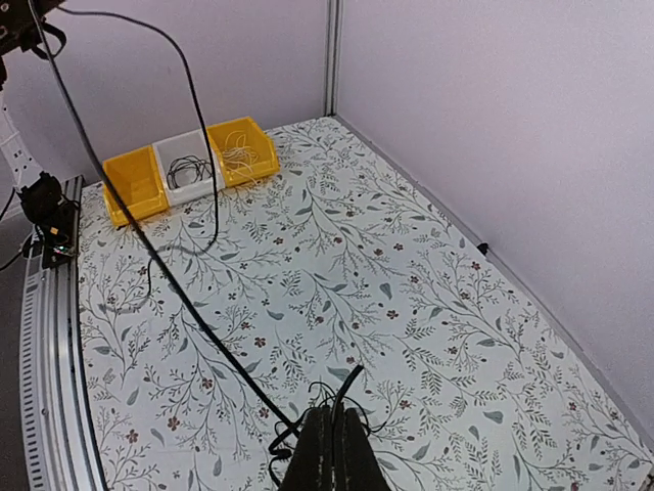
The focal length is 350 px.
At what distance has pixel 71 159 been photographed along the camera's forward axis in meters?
0.704

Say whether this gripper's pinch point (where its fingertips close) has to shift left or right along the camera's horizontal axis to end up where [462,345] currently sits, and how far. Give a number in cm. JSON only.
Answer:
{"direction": "right", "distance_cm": 19.8}

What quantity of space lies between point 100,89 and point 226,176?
402mm

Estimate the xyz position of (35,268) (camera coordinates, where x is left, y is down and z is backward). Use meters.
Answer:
(0.593, 0.051, -0.531)

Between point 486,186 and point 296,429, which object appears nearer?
point 296,429

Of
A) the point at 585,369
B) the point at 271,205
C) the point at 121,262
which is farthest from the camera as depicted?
the point at 271,205

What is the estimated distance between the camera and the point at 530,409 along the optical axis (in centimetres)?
40.2

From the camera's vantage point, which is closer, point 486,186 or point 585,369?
point 585,369

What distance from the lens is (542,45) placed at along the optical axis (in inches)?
15.18

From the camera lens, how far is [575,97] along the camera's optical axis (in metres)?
0.374

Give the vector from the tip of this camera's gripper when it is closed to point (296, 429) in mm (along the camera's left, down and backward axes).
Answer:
(41, 180, -299)

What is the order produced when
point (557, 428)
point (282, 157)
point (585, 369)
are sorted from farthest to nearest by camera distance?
1. point (282, 157)
2. point (585, 369)
3. point (557, 428)

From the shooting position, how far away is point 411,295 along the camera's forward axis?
0.542 meters

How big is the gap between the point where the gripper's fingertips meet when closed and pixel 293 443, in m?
0.347

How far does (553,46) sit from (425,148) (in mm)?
366

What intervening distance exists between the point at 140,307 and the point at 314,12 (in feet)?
2.614

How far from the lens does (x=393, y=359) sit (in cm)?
46.4

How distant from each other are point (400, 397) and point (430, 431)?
0.205ft

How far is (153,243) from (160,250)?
1.02 inches

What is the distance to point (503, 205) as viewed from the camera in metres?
0.569

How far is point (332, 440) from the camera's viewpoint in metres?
0.080

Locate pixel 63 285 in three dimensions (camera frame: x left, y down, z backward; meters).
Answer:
(0.487, 0.079, -0.512)

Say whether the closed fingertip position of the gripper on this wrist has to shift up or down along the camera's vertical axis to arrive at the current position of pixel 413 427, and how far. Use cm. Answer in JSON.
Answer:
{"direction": "down", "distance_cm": 18.3}

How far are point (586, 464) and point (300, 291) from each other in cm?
52.1

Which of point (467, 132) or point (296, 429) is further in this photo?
point (467, 132)

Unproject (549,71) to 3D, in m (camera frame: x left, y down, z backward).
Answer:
(-0.321, -0.250, -0.394)

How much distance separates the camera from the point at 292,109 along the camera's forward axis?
954 mm
